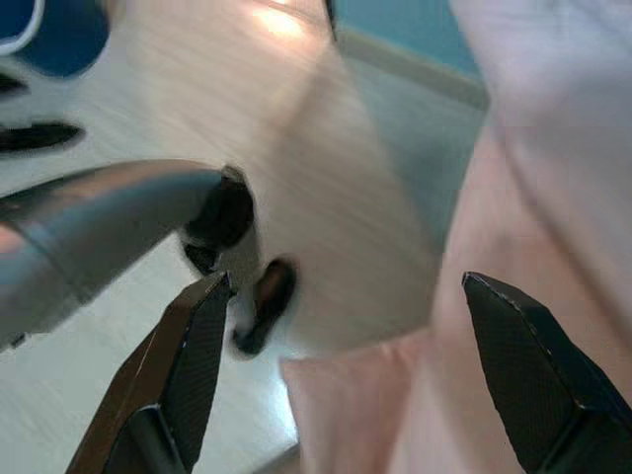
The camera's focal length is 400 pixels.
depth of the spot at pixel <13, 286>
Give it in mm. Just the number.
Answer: 228
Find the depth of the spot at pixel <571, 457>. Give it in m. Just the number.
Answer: 0.070
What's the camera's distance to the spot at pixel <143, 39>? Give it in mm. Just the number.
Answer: 933
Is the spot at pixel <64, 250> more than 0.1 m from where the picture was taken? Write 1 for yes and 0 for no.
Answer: 1
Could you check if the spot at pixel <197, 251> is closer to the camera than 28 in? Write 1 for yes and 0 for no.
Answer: 1
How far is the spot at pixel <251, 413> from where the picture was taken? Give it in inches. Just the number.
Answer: 27.8
